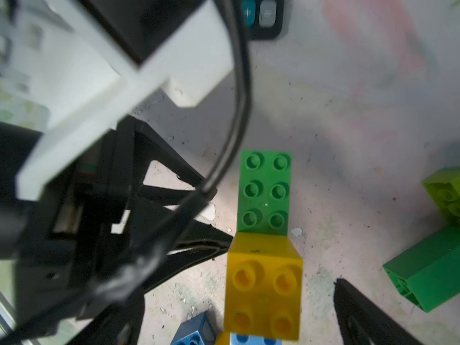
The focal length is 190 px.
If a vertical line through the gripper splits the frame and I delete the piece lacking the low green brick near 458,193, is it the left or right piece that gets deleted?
left
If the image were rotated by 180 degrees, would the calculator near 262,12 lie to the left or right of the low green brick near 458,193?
right
